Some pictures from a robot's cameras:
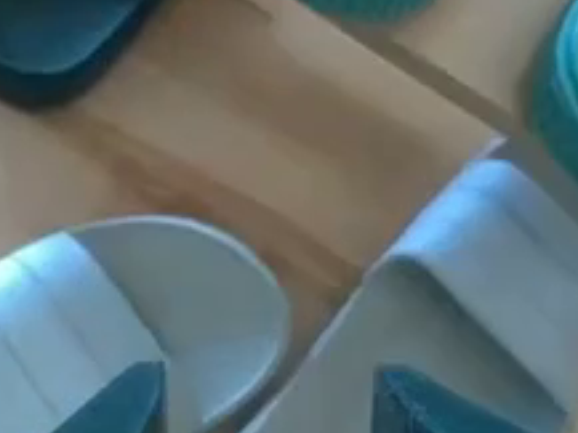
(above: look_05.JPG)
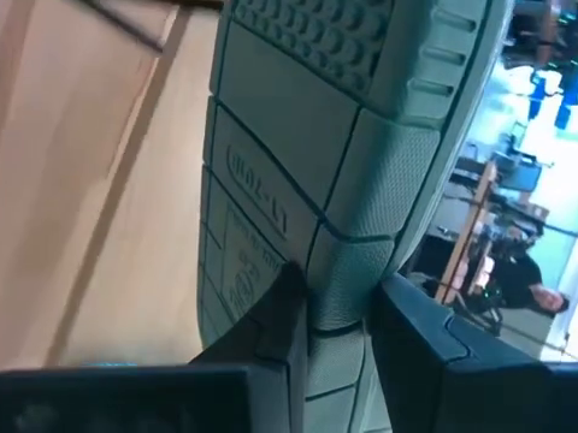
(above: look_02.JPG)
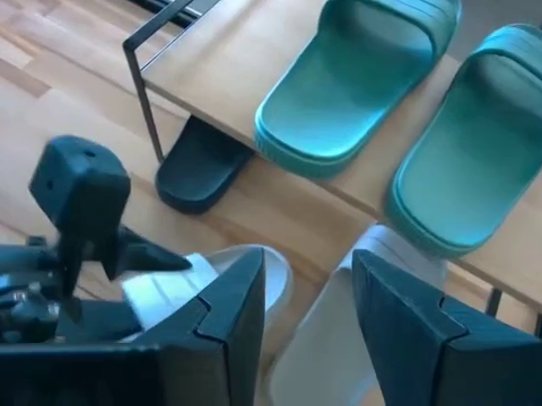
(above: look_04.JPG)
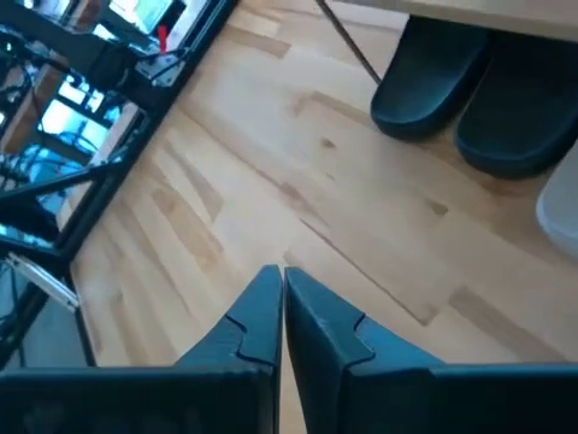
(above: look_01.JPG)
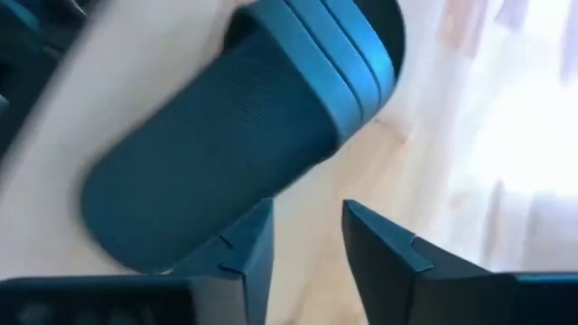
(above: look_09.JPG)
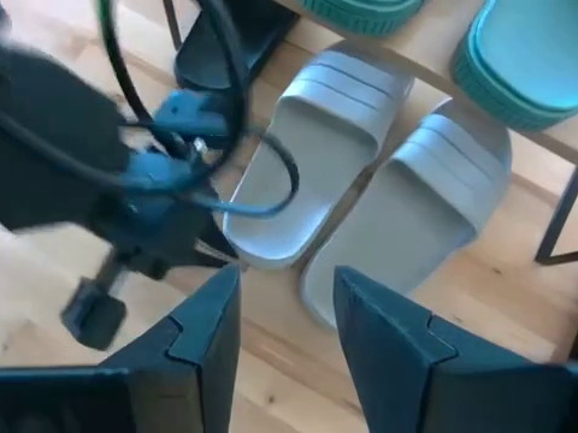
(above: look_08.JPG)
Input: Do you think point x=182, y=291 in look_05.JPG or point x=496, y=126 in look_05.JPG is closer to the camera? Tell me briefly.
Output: Going with point x=496, y=126 in look_05.JPG.
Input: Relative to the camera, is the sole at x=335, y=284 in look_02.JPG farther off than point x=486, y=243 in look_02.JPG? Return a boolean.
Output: False
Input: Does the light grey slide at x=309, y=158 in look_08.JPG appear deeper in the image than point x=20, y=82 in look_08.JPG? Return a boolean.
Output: True
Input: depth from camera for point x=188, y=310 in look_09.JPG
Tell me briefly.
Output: Somewhere near 36 millimeters.
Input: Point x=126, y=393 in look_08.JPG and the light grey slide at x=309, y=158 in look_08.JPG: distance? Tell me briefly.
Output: ~331 millimeters
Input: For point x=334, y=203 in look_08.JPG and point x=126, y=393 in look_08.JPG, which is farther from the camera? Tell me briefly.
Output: Looks like point x=334, y=203 in look_08.JPG.
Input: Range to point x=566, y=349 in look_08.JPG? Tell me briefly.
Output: Maybe 345 millimeters.
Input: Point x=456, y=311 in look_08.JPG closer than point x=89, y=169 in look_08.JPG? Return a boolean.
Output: False
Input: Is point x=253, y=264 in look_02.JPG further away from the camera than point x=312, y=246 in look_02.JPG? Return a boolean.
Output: True
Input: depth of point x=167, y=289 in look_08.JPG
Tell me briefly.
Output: It's roughly 341 millimeters from the lens.
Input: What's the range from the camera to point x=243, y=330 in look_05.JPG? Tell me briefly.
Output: Maybe 368 millimeters.
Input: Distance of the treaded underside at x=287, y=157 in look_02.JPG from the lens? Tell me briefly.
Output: Somewhere near 104 millimeters.
